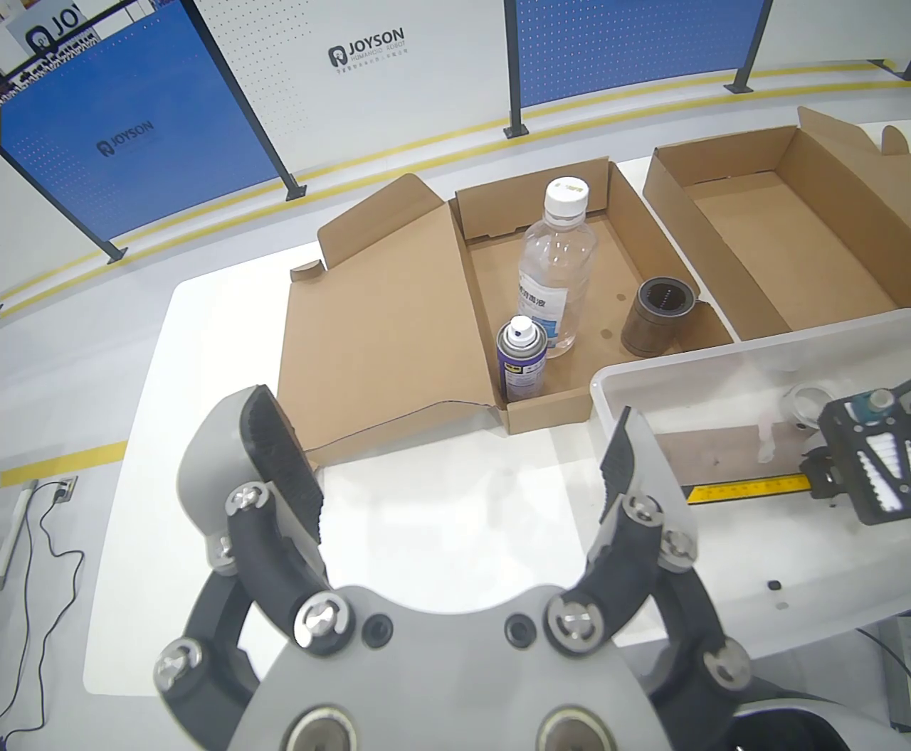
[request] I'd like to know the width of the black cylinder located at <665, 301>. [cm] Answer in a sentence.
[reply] A gripper closing on the black cylinder located at <665, 301> needs an opening of about 4.6 centimeters.
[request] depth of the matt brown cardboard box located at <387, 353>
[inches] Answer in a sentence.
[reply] The range from the camera to the matt brown cardboard box located at <387, 353> is 15.1 inches.
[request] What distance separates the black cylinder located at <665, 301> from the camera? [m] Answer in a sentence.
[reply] Along the camera's viewing axis, the black cylinder located at <665, 301> is 0.332 meters out.
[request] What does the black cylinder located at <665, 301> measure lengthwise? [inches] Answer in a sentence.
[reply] The longest side of the black cylinder located at <665, 301> is approximately 3.3 inches.
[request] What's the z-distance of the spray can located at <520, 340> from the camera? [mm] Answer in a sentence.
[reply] Seen from the camera, the spray can located at <520, 340> lies at a depth of 282 millimeters.
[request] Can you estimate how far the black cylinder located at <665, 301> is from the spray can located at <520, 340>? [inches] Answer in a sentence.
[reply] The direct distance between the spray can located at <520, 340> and the black cylinder located at <665, 301> works out to 6.7 inches.
